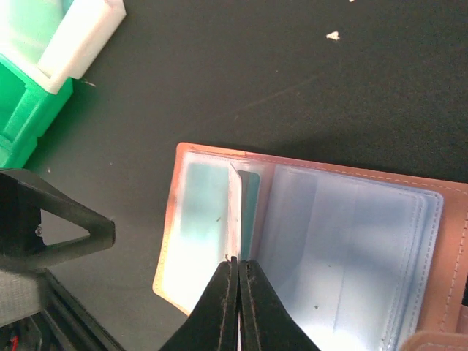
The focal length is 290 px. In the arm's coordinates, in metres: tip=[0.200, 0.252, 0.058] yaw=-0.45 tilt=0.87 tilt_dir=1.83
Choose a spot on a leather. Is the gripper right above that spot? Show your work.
Leather: at (441, 311)
Where the gripper would land: (300, 262)
Error right in the picture ≈ 0.051 m
Error up in the picture ≈ -0.014 m
Picture right, in the arm's axes = (cos(yaw), sin(yaw)) = (cos(-0.45), sin(-0.45)) = (0.900, -0.435)
Picture up, in the arm's axes = (-sin(yaw), cos(yaw)) = (0.435, 0.900)
Move = error right * picture right + error up * picture up = 0.051 * (0.900, -0.435) + (-0.014) * (0.435, 0.900) = (0.040, -0.035) m
Target = tip + move = (0.200, 0.252) + (0.040, -0.035) = (0.240, 0.217) m
Length of the move = sqrt(0.040^2 + (-0.035)^2) = 0.053 m
Lined up (within 0.02 m)? 0.053 >= 0.02, so no
